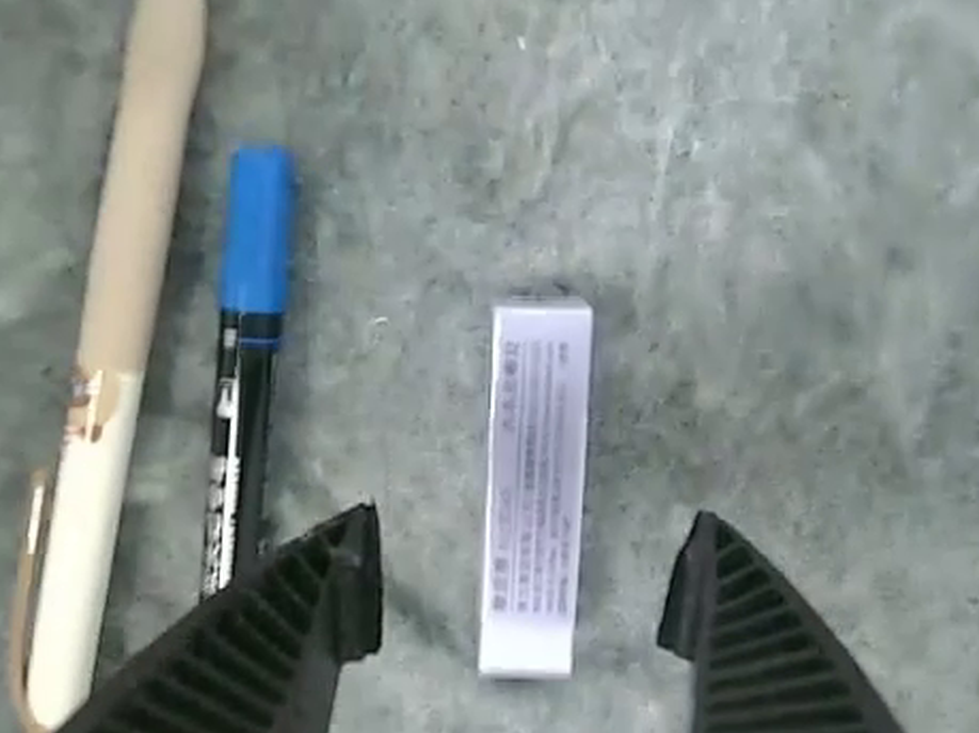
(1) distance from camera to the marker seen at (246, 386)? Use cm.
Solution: 15.5
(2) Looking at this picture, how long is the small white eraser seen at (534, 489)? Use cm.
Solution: 6.2
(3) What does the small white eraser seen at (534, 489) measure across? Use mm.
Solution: 15
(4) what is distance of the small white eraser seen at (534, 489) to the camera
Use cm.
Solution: 15.3
